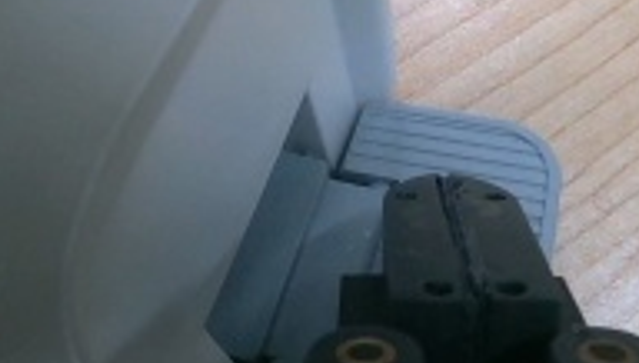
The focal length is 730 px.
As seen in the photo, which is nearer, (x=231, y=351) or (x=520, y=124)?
(x=231, y=351)

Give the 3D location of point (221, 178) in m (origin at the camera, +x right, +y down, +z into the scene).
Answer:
(-0.012, 0.000, 0.090)

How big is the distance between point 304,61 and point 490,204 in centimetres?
3.6

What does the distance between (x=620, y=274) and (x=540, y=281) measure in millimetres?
49

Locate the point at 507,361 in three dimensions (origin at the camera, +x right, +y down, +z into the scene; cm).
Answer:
(2.0, 1.9, 7.6)

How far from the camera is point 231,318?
10.0cm

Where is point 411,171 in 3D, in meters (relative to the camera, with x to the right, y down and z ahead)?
(0.015, -0.002, 0.117)

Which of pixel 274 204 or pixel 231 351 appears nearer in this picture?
pixel 231 351

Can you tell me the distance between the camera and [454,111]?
144 mm

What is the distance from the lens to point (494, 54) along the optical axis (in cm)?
15.1

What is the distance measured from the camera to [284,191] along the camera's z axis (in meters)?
0.121

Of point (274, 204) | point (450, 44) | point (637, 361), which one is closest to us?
point (637, 361)

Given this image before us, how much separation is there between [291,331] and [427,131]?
5.1 cm

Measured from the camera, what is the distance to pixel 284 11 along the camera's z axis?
3.83 inches

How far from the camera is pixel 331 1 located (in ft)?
0.372

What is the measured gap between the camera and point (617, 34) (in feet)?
0.486

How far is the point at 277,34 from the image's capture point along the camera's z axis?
9.6cm

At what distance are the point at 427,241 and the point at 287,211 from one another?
0.035 meters

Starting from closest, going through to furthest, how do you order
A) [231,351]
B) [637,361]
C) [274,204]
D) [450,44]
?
1. [637,361]
2. [231,351]
3. [274,204]
4. [450,44]

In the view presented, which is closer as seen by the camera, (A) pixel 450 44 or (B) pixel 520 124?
(B) pixel 520 124

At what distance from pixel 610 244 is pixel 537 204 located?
1.4 centimetres

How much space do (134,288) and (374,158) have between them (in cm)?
6.1

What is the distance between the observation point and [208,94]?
8.1 cm
